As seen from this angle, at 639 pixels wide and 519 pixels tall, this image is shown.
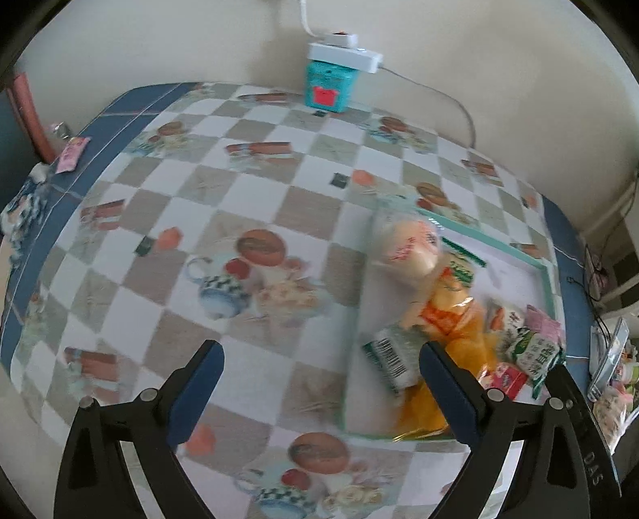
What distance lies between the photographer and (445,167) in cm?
35.8

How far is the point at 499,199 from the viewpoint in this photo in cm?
35.0

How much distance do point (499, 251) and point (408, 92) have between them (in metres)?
0.326

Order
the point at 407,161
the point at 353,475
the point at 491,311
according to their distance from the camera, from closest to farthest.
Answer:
1. the point at 353,475
2. the point at 491,311
3. the point at 407,161

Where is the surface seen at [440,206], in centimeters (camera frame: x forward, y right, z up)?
(31.0, 16.7, 7.5)

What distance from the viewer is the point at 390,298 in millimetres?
234

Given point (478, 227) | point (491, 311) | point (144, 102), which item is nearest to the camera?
point (491, 311)

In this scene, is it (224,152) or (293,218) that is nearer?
(293,218)

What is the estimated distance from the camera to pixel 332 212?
10.89 inches

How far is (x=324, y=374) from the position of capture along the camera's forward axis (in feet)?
0.646

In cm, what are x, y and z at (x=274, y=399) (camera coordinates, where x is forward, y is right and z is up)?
(18.1, -3.8, -11.6)

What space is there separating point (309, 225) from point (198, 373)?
0.204 m

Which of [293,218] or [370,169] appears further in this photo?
[370,169]

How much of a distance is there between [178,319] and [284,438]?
0.142 meters

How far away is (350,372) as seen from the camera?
197mm

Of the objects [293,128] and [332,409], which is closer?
[332,409]

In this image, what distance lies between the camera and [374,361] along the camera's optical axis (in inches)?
7.81

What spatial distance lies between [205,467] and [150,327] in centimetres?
13.9

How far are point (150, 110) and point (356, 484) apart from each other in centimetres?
67.0

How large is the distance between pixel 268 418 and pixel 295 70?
54.2 cm

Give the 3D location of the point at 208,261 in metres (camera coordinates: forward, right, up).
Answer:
(0.230, -0.110, -0.001)

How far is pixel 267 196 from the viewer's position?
0.906 ft

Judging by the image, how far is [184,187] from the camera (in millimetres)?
270
